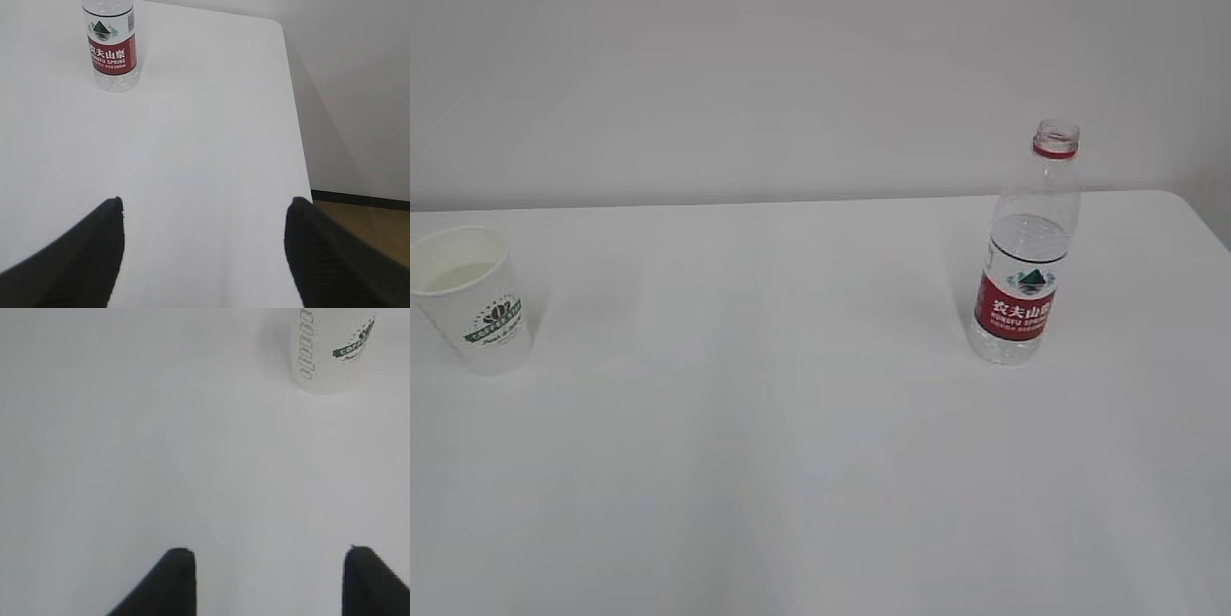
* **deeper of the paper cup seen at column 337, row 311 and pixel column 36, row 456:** Pixel column 36, row 456
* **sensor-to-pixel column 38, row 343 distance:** 53 centimeters
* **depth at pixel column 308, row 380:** 46 centimeters
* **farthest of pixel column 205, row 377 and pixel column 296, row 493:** Pixel column 205, row 377
